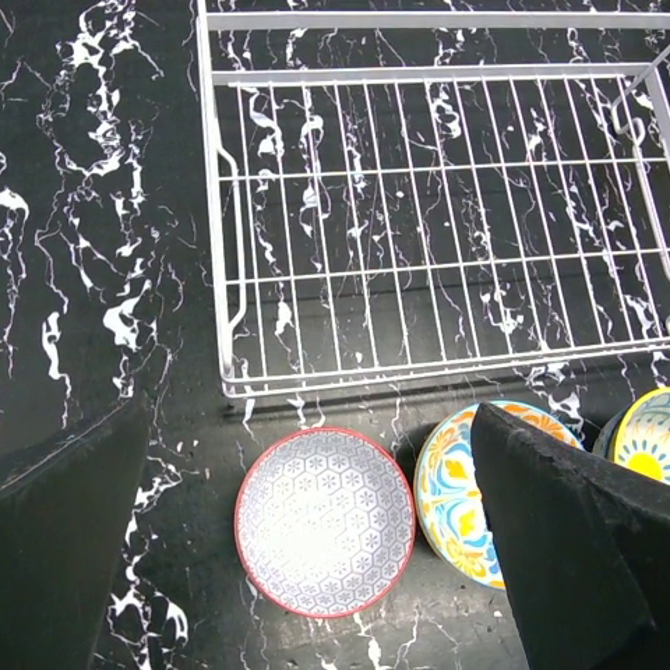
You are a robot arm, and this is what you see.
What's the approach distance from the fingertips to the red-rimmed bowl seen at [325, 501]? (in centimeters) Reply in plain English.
Along the gripper's pointing direction, the red-rimmed bowl seen at [325, 501] lies ahead of the fingertips by 7.7cm.
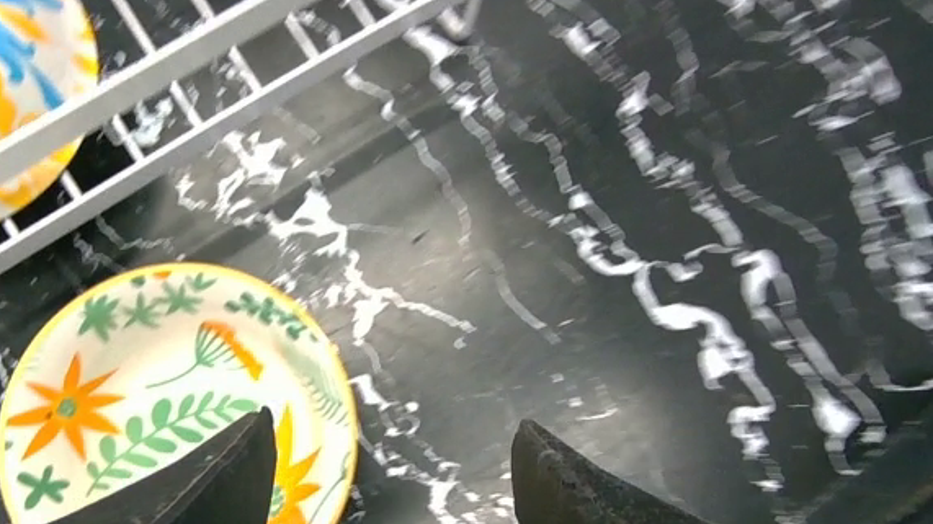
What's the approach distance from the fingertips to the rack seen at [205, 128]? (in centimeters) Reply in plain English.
Along the gripper's pointing direction, the rack seen at [205, 128] lies ahead of the fingertips by 12.6cm.
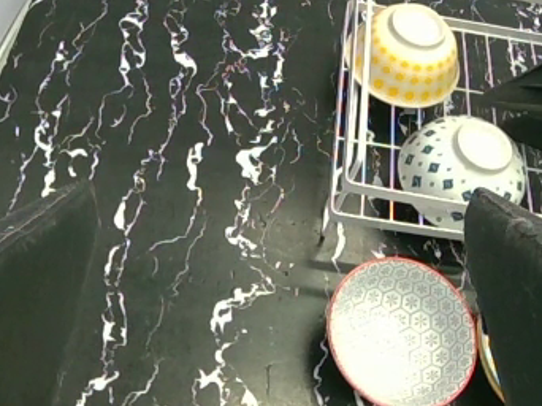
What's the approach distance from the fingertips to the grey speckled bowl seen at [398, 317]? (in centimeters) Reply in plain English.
Along the gripper's pointing direction, the grey speckled bowl seen at [398, 317] lies ahead of the fingertips by 11.9cm.
